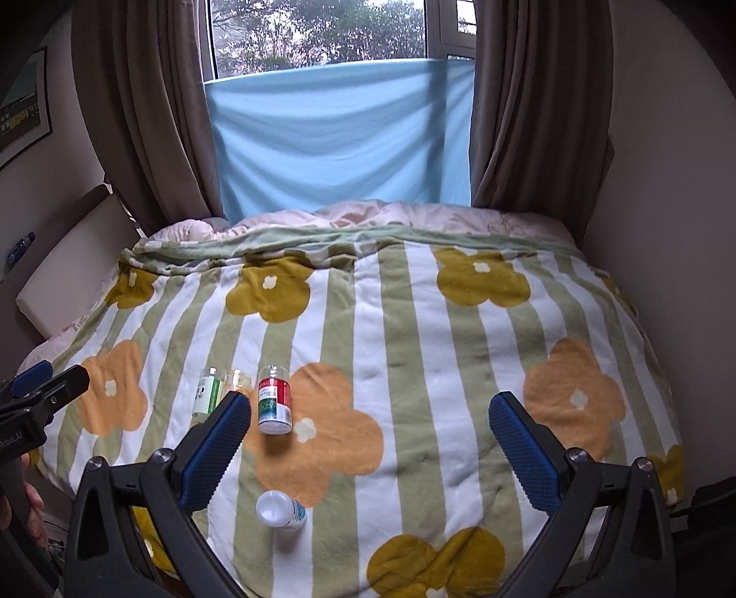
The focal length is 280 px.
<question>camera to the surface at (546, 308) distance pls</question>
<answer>57.9 cm</answer>
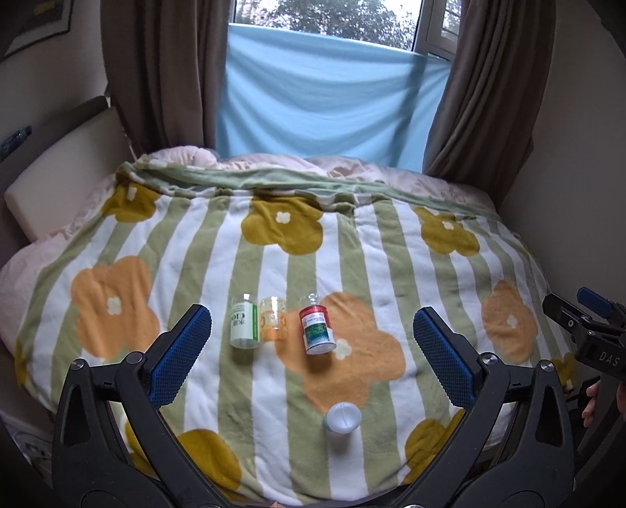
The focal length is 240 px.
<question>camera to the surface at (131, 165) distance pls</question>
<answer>67.3 cm</answer>
